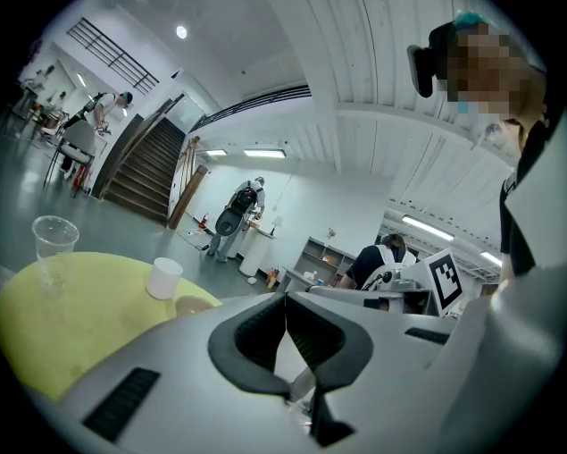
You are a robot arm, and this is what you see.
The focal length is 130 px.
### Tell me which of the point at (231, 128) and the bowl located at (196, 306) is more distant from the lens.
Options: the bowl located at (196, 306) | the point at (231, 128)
the point at (231, 128)

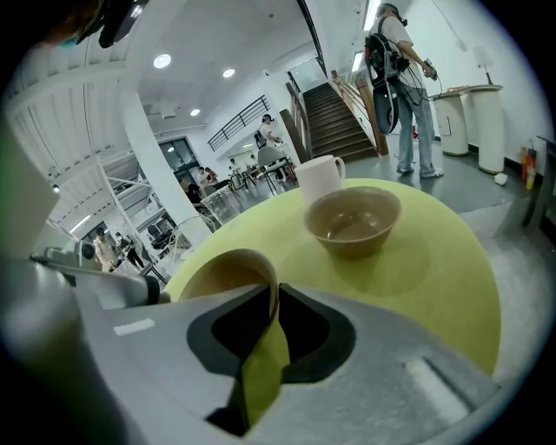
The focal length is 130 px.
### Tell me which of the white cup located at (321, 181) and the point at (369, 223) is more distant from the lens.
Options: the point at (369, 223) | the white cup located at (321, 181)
the white cup located at (321, 181)

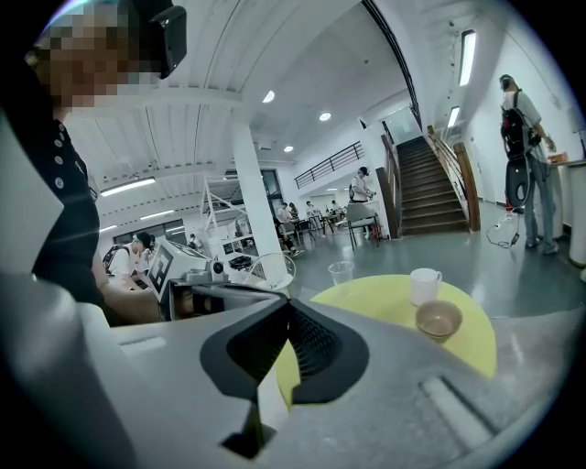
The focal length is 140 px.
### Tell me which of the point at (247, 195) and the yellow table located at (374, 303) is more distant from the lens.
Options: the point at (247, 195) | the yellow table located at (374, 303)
the point at (247, 195)

